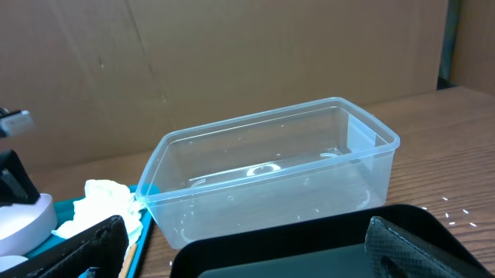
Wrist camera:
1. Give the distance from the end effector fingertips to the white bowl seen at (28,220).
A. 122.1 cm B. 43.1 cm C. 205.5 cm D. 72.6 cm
B. 43.1 cm
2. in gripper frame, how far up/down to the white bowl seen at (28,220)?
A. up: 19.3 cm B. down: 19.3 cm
B. down: 19.3 cm
